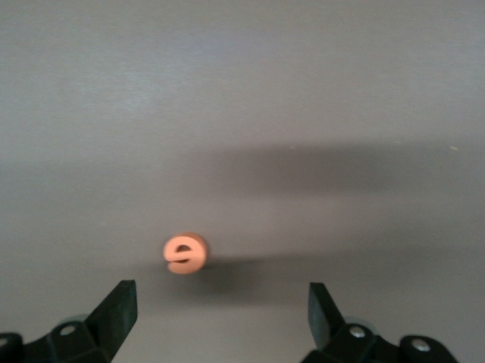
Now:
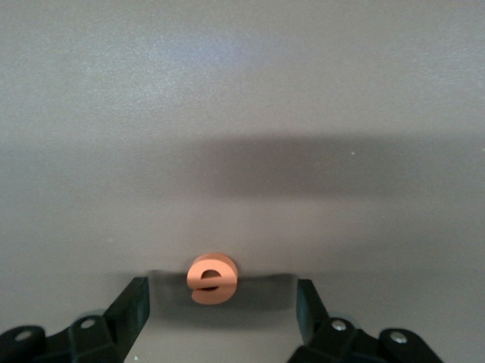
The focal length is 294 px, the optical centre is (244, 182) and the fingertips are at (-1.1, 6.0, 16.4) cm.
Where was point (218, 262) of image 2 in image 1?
[190, 239]
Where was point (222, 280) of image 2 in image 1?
[193, 254]
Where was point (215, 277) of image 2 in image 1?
[187, 251]
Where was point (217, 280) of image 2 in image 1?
[189, 253]
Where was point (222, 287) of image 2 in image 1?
[193, 260]
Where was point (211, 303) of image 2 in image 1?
[184, 273]
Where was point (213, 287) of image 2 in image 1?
[186, 260]
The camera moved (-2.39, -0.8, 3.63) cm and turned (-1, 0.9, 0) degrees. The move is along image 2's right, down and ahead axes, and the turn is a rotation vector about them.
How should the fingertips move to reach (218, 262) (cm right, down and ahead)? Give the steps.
In image 1: (190, 239)
Lens distortion: small
Without the rotation = (190, 239) rotated by (1, -0.9, 0) degrees = (185, 234)
Disparity in x = 185 − 218 = -33 px
Pixels from centre = 185 − 244 = -59 px
Depth = (focal length × move right − pixels from centre × move ahead) ÷ disparity = (294 × (-2.39) − (-59) × 3.63) ÷ (-33) = (-702.66 − (-214.17)) ÷ (-33) = -488.49 ÷ (-33) = 14.8 cm
Right of the camera = (x − centre x) × depth ÷ focal length = (218 − 244) × 14.8 ÷ 294 = -1.3 cm
Down from the camera = (y − centre y) × depth ÷ focal length = (262 − 182) × 14.8 ÷ 294 = 4.0 cm
Offset = (right, down, depth) − fingertips = (-1.3, 4.0, 14.8) − (-1.1, 6.0, 16.4) = (-0.2, -2.0, -1.6) cm
Would the fingertips close on that exact spot? no
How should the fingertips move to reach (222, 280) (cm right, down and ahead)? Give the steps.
In image 1: (193, 254)
Lens distortion: small
Without the rotation = (193, 254) rotated by (1, -0.9, 0) degrees = (188, 249)
Disparity in x = 188 − 222 = -34 px
Pixels from centre = 188 − 244 = -56 px
Depth = (focal length × move right − pixels from centre × move ahead) ÷ disparity = (294 × (-2.39) − (-56) × 3.63) ÷ (-34) = (-702.66 − (-203.28)) ÷ (-34) = -499.38 ÷ (-34) = 14.7 cm
Right of the camera = (x − centre x) × depth ÷ focal length = (222 − 244) × 14.7 ÷ 294 = -1.1 cm
Down from the camera = (y − centre y) × depth ÷ focal length = (280 − 182) × 14.7 ÷ 294 = 4.9 cm
Offset = (right, down, depth) − fingertips = (-1.1, 4.9, 14.7) − (-1.1, 6.0, 16.4) = (0.0, -1.1, -1.7) cm
Would the fingertips close on that exact spot? maybe
